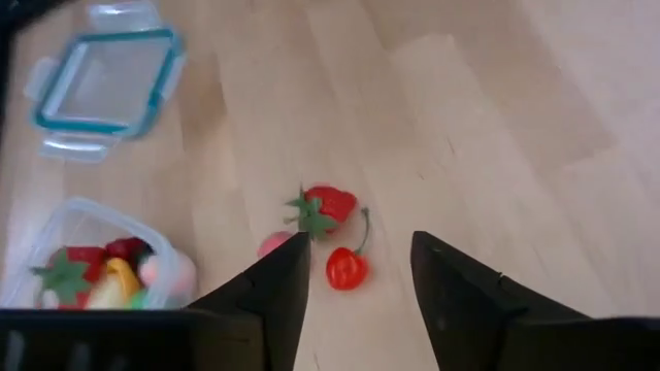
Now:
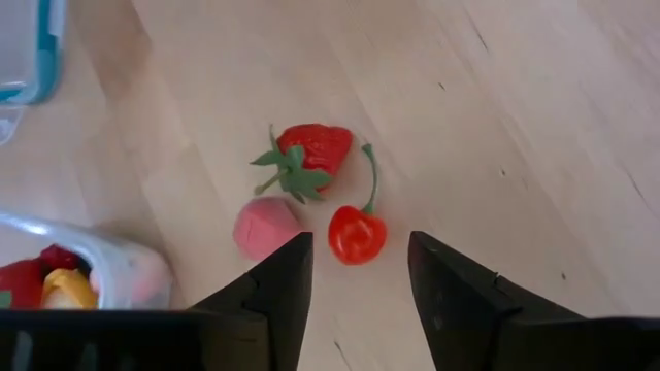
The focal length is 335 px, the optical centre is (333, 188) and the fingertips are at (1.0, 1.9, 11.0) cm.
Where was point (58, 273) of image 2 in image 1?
[117, 261]
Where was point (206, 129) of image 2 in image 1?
[252, 178]
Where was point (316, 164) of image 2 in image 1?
[328, 212]
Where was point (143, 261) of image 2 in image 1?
[181, 264]
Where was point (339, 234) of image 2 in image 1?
[334, 265]
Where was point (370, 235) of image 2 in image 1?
[356, 270]
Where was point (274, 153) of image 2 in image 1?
[300, 200]
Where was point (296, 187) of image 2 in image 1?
[310, 227]
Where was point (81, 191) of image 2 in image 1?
[144, 205]
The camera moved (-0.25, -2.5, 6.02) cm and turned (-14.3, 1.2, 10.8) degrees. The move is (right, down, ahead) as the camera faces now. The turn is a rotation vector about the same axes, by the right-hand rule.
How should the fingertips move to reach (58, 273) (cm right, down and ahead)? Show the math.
Match in image 1: (117, 261)
Lens distortion: small
Corrected for the turn = (117, 261) rotated by (14.3, -1.2, -10.8) degrees = (125, 216)
Parallax in x = 125 - 58 = 67 px
Pixels from centre = 125 - 333 = -208 px
Depth = (focal length · move right - pixels from centre · move ahead) / parallax = (335 · (-0.25) - (-208) · 6.02) / 67 = (-83.75 - (-1252.16)) / 67 = 1168.41 / 67 = 17.4 cm
Right of the camera ≈ -14.5 cm
Down from the camera ≈ 4.5 cm
From the fingertips = (right, down, depth) - fingertips = (-14.5, 4.5, 17.4) - (1.0, 1.9, 11.0) = (-15.5, 2.6, 6.4) cm
Would the fingertips close on that exact spot? no
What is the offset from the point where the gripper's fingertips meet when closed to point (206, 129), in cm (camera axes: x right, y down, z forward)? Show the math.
Match in image 1: (252, 178)
Lens distortion: small
Corrected for the turn = (252, 178) rotated by (14.3, -1.2, -10.8) degrees = (233, 109)
Parallax in x = 233 - 206 = 27 px
Pixels from centre = 233 - 333 = -100 px
Depth = (focal length · move right - pixels from centre · move ahead) / parallax = (335 · (-0.25) - (-100) · 6.02) / 27 = (-83.75 - (-602)) / 27 = 518.25 / 27 = 19.2 cm
Right of the camera = (x - centre x) · depth / focal length = (206 - 333) · 19.2 / 335 = -7.3 cm
Down from the camera = (y - centre y) · depth / focal length = (129 - 188) · 19.2 / 335 = -3.4 cm
From the fingertips = (right, down, depth) - fingertips = (-7.3, -3.4, 19.2) - (1.0, 1.9, 11.0) = (-8.3, -5.3, 8.2) cm
Would the fingertips close on that exact spot? no
